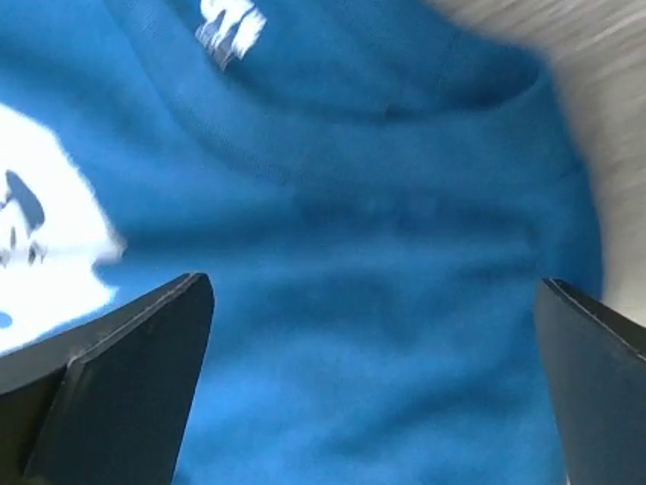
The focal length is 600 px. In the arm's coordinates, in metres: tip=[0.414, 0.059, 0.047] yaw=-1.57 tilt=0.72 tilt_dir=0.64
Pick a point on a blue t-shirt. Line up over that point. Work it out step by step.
Blue t-shirt: at (162, 77)
Going straight down, the gripper lands at: (420, 253)
Offset right in the picture ≈ -0.094 m
Offset up in the picture ≈ 0.046 m
Picture right, in the arm's axes = (cos(yaw), sin(yaw)) = (cos(-1.57), sin(-1.57)) = (0.001, -1.000)
Picture up, in the arm's axes = (-sin(yaw), cos(yaw)) = (1.000, 0.001)
Move = offset right · picture right + offset up · picture up = -0.094 · (0.001, -1.000) + 0.046 · (1.000, 0.001) = (0.046, 0.094) m
New position = tip + move = (0.414, 0.059) + (0.046, 0.094) = (0.460, 0.153) m
Distance to move = √(0.046² + 0.094²) = 0.105 m
Already lined up (within 0.02 m)? 0.105 ≥ 0.02, so no
